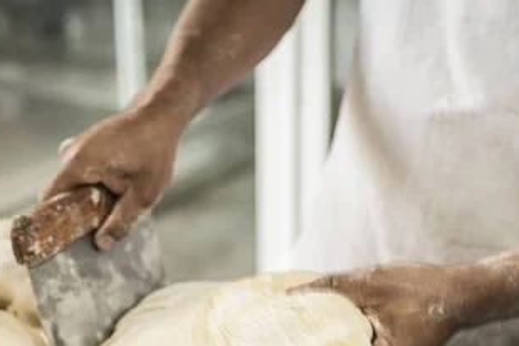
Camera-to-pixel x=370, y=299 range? 3.8 feet.
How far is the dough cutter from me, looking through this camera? 4.3 feet.
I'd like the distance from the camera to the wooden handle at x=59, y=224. 4.1 feet.
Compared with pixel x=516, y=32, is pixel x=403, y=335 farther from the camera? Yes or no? No.
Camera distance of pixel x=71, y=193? 4.2 feet.
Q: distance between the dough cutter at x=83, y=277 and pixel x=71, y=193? 0.2 feet.
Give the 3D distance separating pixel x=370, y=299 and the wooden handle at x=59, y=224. 0.8 feet.
